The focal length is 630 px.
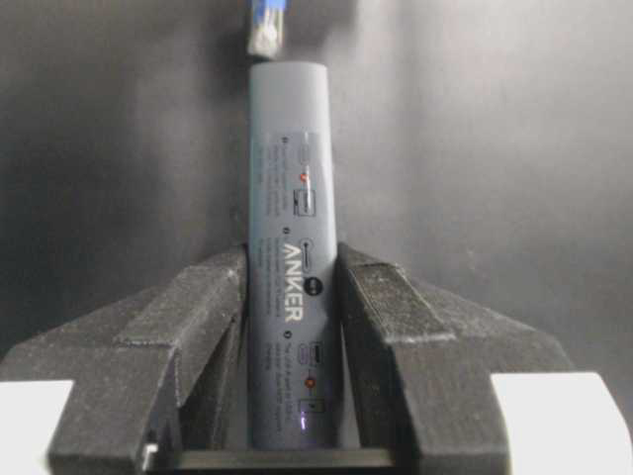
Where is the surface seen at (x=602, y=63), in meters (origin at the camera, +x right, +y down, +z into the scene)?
(0.089, -0.051, 0.188)

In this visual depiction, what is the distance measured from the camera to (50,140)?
17.2 cm

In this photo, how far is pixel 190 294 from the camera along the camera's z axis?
10.8 centimetres

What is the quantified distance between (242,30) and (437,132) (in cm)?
6.3

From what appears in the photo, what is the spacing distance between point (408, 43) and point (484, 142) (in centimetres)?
3.6

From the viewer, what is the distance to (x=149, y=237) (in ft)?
0.563

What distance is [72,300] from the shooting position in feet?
0.555

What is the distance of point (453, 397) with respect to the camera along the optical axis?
0.237ft

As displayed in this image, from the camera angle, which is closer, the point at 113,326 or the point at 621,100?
the point at 113,326

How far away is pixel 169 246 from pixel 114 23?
0.065 metres

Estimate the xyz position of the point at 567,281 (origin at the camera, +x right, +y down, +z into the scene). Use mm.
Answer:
(76, 14, 182)

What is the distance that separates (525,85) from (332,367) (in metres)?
0.104

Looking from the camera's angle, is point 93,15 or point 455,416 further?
point 93,15

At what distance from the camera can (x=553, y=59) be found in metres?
0.187

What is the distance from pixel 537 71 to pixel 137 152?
11.9 centimetres

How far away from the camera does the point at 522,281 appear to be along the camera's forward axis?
181 mm

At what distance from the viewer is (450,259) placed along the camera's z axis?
18.1 centimetres

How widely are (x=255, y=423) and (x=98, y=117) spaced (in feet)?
0.308

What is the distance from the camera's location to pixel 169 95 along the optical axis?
176mm

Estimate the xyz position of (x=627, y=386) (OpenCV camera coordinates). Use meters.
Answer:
(0.092, 0.044, 0.179)
